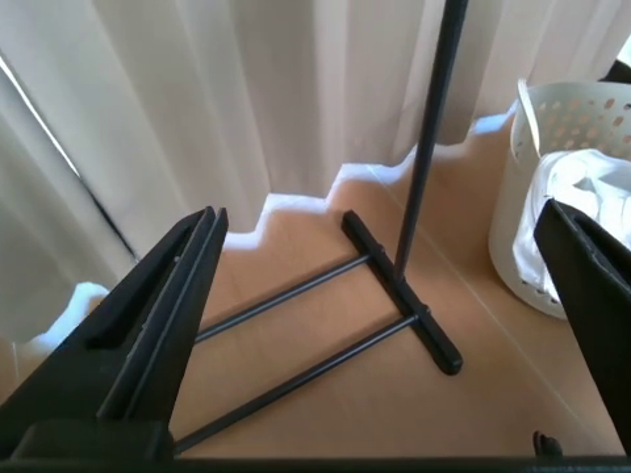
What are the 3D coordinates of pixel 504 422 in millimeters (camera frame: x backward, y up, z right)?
(-734, -330, 335)

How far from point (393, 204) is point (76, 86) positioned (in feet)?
2.265

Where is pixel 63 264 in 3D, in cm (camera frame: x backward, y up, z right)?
(-85.0, -5.4, -47.5)

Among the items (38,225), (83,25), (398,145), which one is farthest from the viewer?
(398,145)

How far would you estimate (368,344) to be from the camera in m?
0.812

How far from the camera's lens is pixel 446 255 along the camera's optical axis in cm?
95.1

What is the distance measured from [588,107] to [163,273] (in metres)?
0.914

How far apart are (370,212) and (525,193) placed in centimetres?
43.0

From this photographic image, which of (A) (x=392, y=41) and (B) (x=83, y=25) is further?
(A) (x=392, y=41)

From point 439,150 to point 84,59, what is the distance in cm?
85.4

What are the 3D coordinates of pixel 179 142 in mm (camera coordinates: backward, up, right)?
(-753, 161, -230)

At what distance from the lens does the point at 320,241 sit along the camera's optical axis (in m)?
0.993

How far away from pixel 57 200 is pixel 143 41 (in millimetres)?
271

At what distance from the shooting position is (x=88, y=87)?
0.610 meters

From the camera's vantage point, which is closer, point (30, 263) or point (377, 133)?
point (30, 263)

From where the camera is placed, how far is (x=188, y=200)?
34.58 inches

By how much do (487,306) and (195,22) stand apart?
0.734 metres

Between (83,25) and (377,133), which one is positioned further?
(377,133)

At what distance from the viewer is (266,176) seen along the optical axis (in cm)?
95.9

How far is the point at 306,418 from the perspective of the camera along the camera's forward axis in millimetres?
762

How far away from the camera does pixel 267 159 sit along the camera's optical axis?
3.053 feet

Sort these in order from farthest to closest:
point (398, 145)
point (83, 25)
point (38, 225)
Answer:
point (398, 145) > point (38, 225) > point (83, 25)

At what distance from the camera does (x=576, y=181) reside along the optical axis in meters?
0.611
